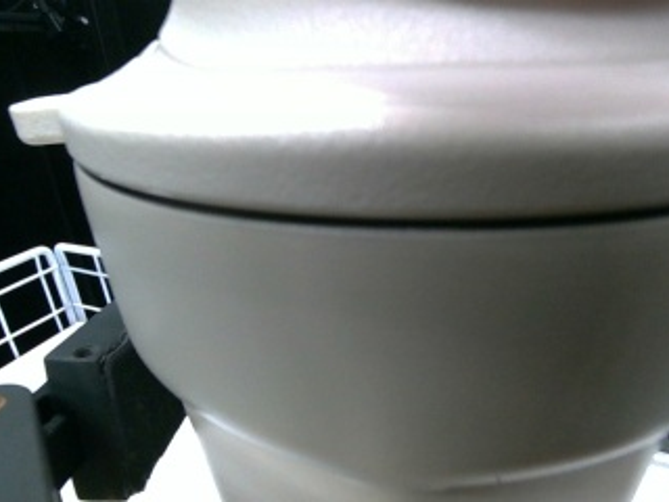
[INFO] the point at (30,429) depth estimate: 63 millimetres
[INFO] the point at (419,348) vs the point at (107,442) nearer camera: The point at (419,348)
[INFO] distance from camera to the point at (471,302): 44 millimetres
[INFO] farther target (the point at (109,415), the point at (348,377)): The point at (109,415)
